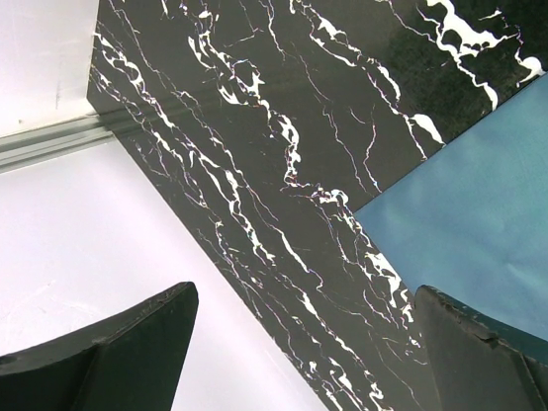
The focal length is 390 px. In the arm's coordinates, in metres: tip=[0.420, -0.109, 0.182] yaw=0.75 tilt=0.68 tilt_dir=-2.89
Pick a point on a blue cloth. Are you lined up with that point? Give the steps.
Blue cloth: at (508, 222)
Where the gripper would land if lowered vertically: (449, 166)
Gap right in the image ≈ 0.046 m
Gap up in the image ≈ -0.029 m
Image right, in the arm's axes = (cos(yaw), sin(yaw)) = (cos(0.75), sin(0.75)) = (0.732, 0.682)
Image up, in the arm's axes = (-sin(yaw), cos(yaw)) = (-0.682, 0.732)
Move = gap right × image right + gap up × image up = 0.046 × (0.732, 0.682) + (-0.029) × (-0.682, 0.732) = (0.053, 0.010) m
Target = tip + move = (0.420, -0.109) + (0.053, 0.010) = (0.473, -0.099) m
Length of the move = √(0.053² + 0.010²) = 0.054 m
Lined up (within 0.02 m)? 0.054 ≥ 0.02, so no
